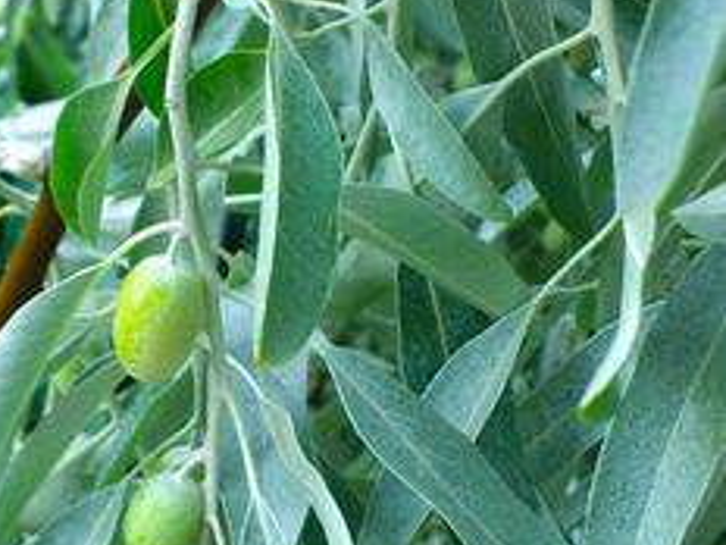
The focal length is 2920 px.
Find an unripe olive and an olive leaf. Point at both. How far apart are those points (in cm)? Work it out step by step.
Unripe olive: pixel (158, 317), depth: about 35.6 cm
Olive leaf: pixel (295, 205), depth: about 34.3 cm
Offset across the image: about 2.1 cm
Depth offset = 35.6 - 34.3 = 1.3 cm
Total distance = sqrt(offset across the image^2 + depth offset^2) = sqrt(2.1^2 + 1.3^2) = 2.5 cm
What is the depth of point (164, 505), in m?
0.383
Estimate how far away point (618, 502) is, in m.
0.351
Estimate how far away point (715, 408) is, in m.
0.352
